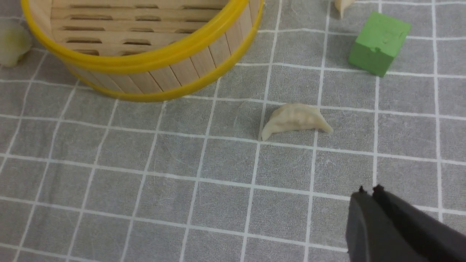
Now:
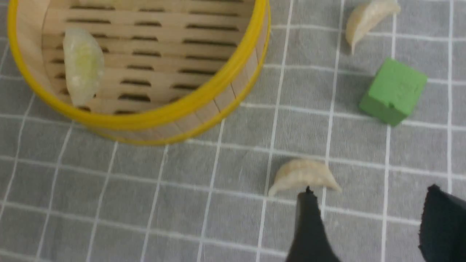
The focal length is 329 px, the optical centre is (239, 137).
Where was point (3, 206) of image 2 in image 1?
[5, 158]
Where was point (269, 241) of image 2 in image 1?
[263, 179]
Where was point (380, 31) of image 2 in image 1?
[367, 0]
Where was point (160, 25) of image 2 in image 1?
out of view
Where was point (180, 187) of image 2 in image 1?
[177, 135]
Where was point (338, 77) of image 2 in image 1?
[328, 37]
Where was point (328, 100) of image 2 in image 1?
[319, 57]
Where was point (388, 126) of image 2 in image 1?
[377, 77]
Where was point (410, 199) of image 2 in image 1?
[400, 139]
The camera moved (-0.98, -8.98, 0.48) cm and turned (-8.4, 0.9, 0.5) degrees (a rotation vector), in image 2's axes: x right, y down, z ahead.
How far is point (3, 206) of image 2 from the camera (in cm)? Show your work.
Match in image 1: (5, 158)
Lens distortion: small
Corrected for the turn = (5, 158) rotated by (8.4, -0.9, -0.5) degrees = (-3, 112)
Disparity in y = 112 - 206 = -94 px
Pixels from centre = 112 - 137 = -25 px
Depth = (focal length * move down - pixels from centre * move ahead) / disparity = (329 * (-8.98) - (-25) * 0.48) / (-94) = (-2954.42 - (-12)) / (-94) = -2942.42 / (-94) = 31.3 cm
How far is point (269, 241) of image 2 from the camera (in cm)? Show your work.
Match in image 1: (263, 179)
Lens distortion: small
Corrected for the turn = (263, 179) rotated by (8.4, -0.9, -0.5) degrees = (258, 130)
Disparity in y = 130 - 241 = -111 px
Pixels from centre = 130 - 137 = -7 px
Depth = (focal length * move down - pixels from centre * move ahead) / disparity = (329 * (-8.98) - (-7) * 0.48) / (-111) = (-2954.42 - (-3.36)) / (-111) = -2951.06 / (-111) = 26.6 cm
